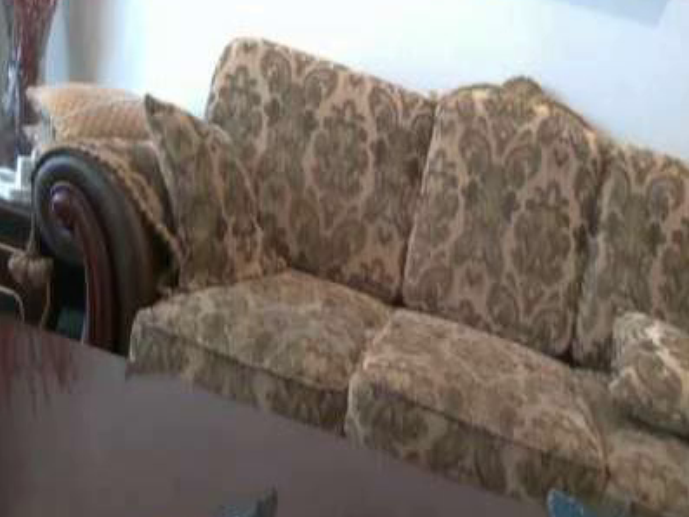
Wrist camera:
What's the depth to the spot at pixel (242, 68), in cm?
Roughly 195.1cm from the viewpoint.
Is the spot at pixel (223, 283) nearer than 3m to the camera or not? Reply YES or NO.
YES
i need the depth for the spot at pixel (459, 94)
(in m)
Around 1.859m.
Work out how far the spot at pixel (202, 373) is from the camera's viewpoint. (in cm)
It's about 130.8cm away.
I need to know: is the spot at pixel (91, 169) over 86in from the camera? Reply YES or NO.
NO
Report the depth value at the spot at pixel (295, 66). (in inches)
75.6in from the camera.
